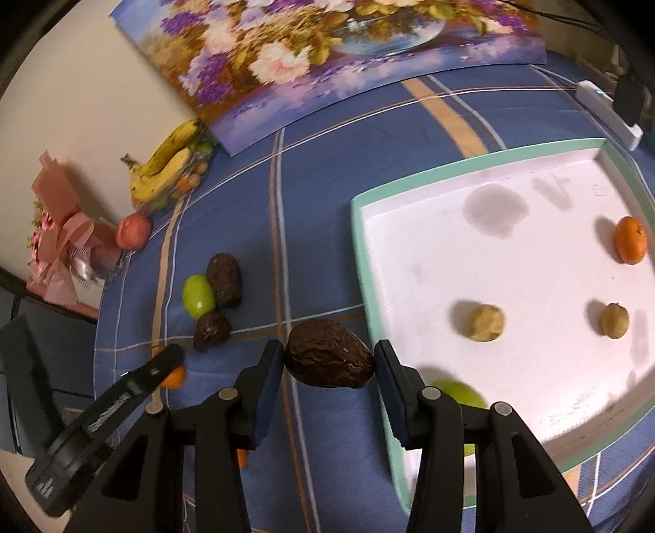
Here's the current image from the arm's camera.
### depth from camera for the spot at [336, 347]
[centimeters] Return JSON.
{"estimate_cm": 11.0}

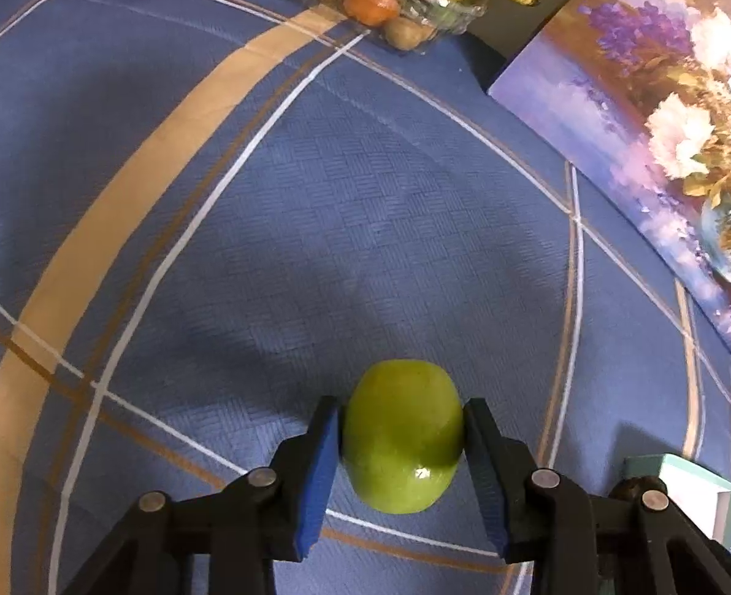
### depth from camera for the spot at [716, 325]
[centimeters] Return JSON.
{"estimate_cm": 34.1}

